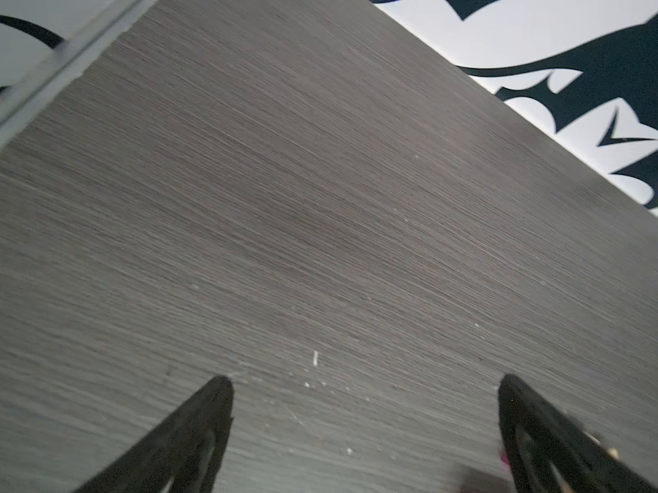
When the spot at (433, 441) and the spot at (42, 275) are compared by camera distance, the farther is the spot at (433, 441).
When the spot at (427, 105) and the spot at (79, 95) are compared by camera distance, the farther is the spot at (427, 105).
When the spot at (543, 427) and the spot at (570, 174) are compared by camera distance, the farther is the spot at (570, 174).
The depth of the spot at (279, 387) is 21.1 centimeters.
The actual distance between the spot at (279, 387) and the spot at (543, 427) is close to 17.6 centimeters.
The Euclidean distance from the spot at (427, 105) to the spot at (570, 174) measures 24.7 centimeters.
